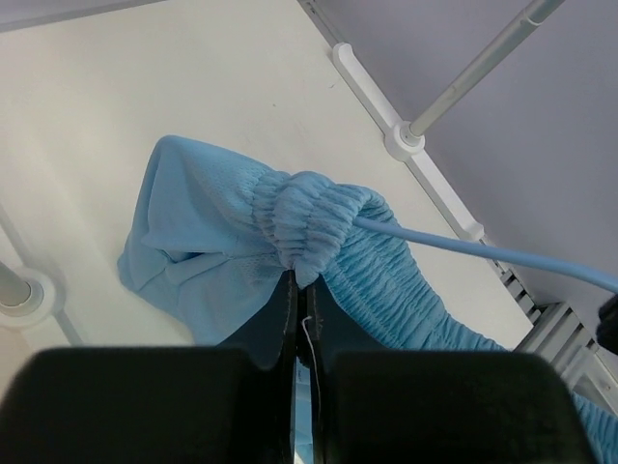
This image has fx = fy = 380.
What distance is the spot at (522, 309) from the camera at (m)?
0.601 metres.

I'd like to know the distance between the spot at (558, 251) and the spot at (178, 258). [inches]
22.9 inches.

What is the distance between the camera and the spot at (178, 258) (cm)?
22.3 centimetres.

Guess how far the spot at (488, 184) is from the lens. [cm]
60.9 centimetres.

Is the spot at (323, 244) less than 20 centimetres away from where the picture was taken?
Yep.

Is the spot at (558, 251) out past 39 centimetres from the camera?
Yep.

